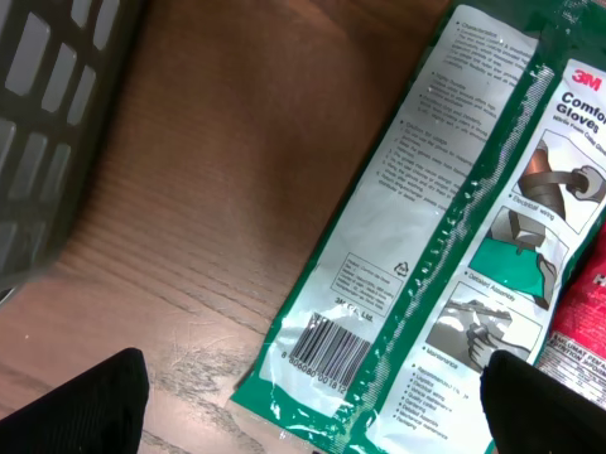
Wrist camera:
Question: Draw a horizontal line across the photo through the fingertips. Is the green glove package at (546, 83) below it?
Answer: No.

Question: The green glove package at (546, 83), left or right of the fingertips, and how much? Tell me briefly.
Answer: Approximately 0.130 meters to the right.

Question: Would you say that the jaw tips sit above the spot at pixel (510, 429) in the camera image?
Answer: Yes.

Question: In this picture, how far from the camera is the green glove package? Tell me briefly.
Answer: It's roughly 0.226 meters from the lens.

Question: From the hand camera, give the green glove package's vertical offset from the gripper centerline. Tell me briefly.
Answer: A correction of 0.045 meters up.

